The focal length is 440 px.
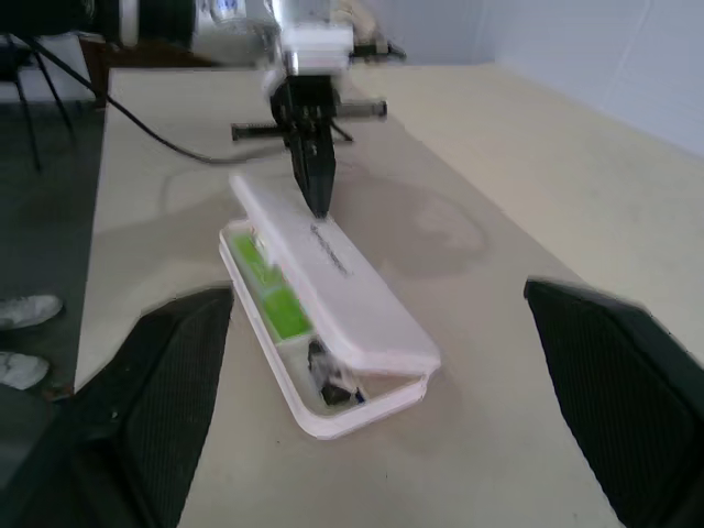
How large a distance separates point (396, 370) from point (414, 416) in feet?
0.108

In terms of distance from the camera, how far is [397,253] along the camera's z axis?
0.366 meters

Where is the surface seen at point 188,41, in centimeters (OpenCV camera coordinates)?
(-12.2, -17.1, 32.9)

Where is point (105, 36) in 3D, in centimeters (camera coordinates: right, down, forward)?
(-17.6, -16.5, 30.9)

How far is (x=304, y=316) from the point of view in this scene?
0.924 feet

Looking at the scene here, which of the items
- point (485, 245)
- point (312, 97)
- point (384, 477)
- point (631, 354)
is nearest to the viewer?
point (631, 354)

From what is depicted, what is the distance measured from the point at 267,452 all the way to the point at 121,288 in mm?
170

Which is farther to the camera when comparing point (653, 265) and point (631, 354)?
point (653, 265)

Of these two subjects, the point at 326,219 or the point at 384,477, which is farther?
the point at 326,219

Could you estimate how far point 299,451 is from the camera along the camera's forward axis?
23.0cm

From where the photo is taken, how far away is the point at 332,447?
233 millimetres

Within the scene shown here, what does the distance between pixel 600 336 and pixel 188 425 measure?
0.239 ft

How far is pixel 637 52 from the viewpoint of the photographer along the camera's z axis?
26.17 inches

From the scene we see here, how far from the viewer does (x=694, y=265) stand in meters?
0.398

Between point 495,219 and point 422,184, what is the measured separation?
87 mm

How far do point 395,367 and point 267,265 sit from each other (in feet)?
0.414

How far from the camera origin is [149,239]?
357 mm

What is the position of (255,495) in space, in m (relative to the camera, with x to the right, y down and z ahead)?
(-0.045, 0.114, 0.210)

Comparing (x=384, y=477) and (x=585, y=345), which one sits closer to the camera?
(x=585, y=345)

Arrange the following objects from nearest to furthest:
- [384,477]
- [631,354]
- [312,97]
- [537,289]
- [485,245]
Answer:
[631,354] < [537,289] < [384,477] < [312,97] < [485,245]

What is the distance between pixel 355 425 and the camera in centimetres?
23.0

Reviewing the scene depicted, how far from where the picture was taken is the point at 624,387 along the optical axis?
68mm

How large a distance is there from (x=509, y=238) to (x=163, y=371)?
1.260 feet
